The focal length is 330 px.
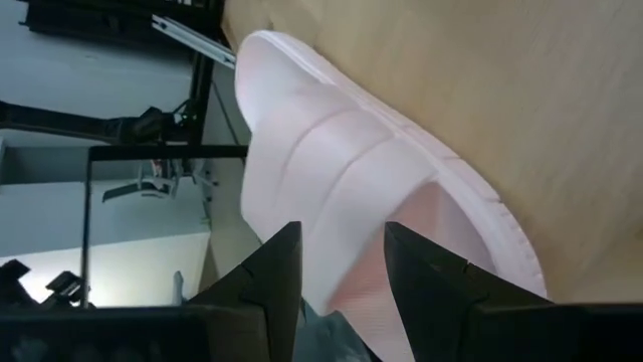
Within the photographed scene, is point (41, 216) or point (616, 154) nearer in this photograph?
point (616, 154)

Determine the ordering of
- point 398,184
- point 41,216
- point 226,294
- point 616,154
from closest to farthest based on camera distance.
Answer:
1. point 226,294
2. point 616,154
3. point 398,184
4. point 41,216

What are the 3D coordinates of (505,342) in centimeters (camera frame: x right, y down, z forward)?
(2.9, 2.6, 5.1)

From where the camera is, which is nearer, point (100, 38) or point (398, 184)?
point (398, 184)

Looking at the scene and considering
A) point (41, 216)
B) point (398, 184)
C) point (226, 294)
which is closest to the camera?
point (226, 294)

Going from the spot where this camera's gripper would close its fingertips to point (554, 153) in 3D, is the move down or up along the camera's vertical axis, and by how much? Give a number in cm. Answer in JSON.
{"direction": "up", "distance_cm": 2.7}

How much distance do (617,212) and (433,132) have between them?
0.235 feet

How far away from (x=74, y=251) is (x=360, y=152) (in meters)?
4.089

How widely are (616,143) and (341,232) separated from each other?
93 mm

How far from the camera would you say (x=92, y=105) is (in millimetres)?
3716

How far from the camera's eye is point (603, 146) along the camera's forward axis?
94 millimetres

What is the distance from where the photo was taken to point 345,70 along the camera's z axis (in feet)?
0.666

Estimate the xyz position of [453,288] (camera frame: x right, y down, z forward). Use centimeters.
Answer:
(2.7, 2.2, 6.5)

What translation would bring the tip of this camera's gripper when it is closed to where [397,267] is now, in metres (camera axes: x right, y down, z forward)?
(0.012, 0.007, -0.015)

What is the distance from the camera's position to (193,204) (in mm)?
3833

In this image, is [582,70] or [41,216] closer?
[582,70]

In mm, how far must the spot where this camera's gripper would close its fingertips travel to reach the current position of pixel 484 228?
45

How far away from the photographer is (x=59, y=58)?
3.288 meters

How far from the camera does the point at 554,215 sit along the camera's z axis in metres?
0.106

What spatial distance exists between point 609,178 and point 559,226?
0.021 m

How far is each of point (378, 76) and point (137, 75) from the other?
4.183 meters

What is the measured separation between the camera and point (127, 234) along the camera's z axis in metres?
3.459

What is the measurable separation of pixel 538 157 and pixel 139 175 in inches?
153.79

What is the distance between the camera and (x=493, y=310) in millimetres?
56

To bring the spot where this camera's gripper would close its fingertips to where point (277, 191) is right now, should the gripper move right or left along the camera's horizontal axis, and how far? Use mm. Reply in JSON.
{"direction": "left", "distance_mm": 31}

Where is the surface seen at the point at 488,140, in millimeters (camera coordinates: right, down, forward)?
(66, -15, 127)

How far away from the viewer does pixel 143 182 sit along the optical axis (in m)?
3.421
